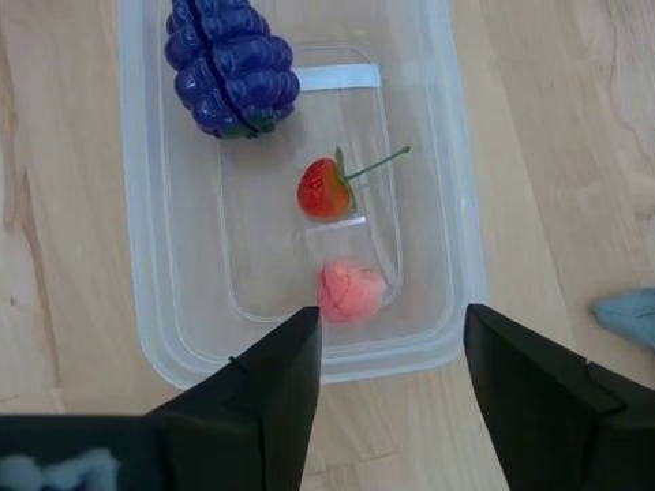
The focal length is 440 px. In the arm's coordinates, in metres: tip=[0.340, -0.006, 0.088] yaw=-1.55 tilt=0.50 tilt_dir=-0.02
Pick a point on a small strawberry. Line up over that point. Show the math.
Small strawberry: pixel (325, 195)
Spot straight below the gripper: (371, 316)
Error right in the picture ≈ -0.019 m
Error up in the picture ≈ 0.051 m
Picture right, in the arm's axes = (cos(yaw), sin(yaw)) = (cos(-1.55), sin(-1.55)) = (0.021, -1.000)
Picture up, in the arm's axes = (-sin(yaw), cos(yaw)) = (1.000, 0.021)
Move = error right * picture right + error up * picture up = -0.019 * (0.021, -1.000) + 0.051 * (1.000, 0.021) = (0.051, 0.020) m
New position = tip + move = (0.340, -0.006) + (0.051, 0.020) = (0.391, 0.014) m
Length of the move = sqrt(0.051^2 + 0.020^2) = 0.055 m
Lined up before moving (within 0.02 m)? 0.055 >= 0.02, so no
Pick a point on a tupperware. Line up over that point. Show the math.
Tupperware: pixel (228, 247)
Spot straight below the gripper: (371, 316)
Error right in the picture ≈ -0.064 m
Error up in the picture ≈ 0.031 m
Picture right, in the arm's axes = (cos(yaw), sin(yaw)) = (cos(-1.55), sin(-1.55)) = (0.021, -1.000)
Picture up, in the arm's axes = (-sin(yaw), cos(yaw)) = (1.000, 0.021)
Move = error right * picture right + error up * picture up = -0.064 * (0.021, -1.000) + 0.031 * (1.000, 0.021) = (0.030, 0.065) m
New position = tip + move = (0.340, -0.006) + (0.030, 0.065) = (0.370, 0.059) m
Length of the move = sqrt(0.030^2 + 0.065^2) = 0.072 m
Lined up before moving (within 0.02 m)? 0.072 >= 0.02, so no
